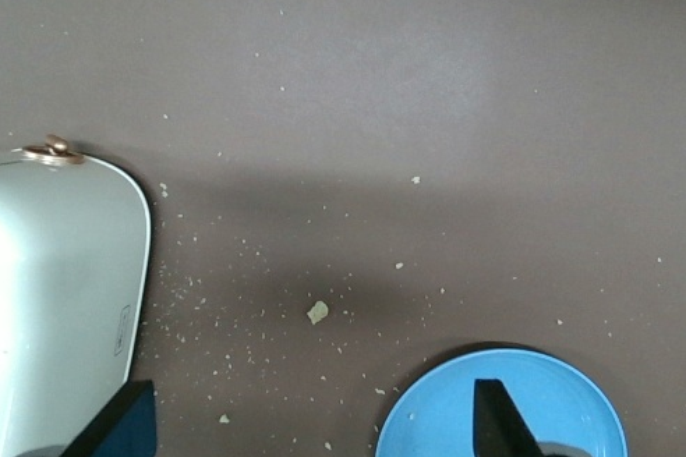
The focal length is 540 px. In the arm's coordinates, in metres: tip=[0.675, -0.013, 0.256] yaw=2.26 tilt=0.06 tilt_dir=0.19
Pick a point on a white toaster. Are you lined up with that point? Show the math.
White toaster: at (25, 244)
Where the gripper would land: (347, 218)
Error right in the picture ≈ -0.160 m
Error up in the picture ≈ 0.020 m, after correcting for the viewing angle (in raw pixels, the point is below the landing spot)
Picture right, in the arm's axes = (cos(yaw), sin(yaw)) = (cos(2.26), sin(2.26)) = (-0.636, 0.772)
Picture up, in the arm's axes = (-sin(yaw), cos(yaw)) = (-0.772, -0.636)
Move = error right * picture right + error up * picture up = -0.160 * (-0.636, 0.772) + 0.020 * (-0.772, -0.636) = (0.086, -0.136) m
New position = tip + move = (0.675, -0.013) + (0.086, -0.136) = (0.761, -0.149) m
Distance to move = sqrt(0.086^2 + (-0.136)^2) = 0.161 m
Lined up (within 0.02 m)? 0.161 >= 0.02, so no
